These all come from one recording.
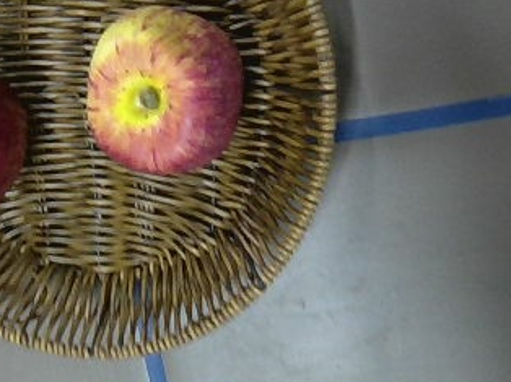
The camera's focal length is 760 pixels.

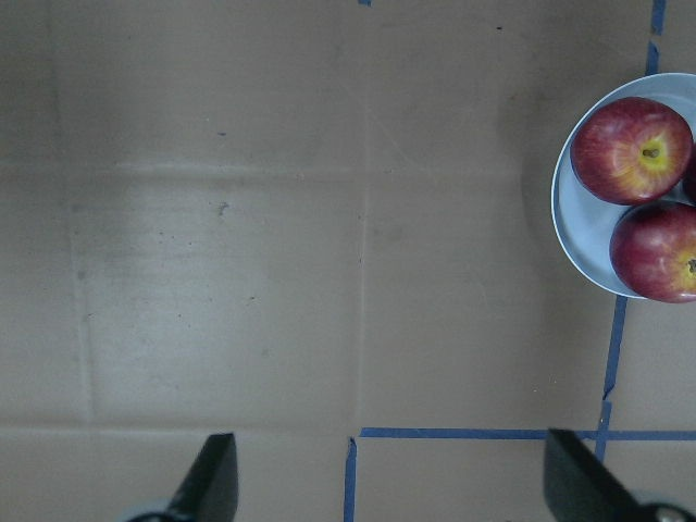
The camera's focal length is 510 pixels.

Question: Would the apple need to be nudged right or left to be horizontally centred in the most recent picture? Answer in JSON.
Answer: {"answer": "left"}

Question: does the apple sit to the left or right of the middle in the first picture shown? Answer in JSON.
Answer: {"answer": "left"}

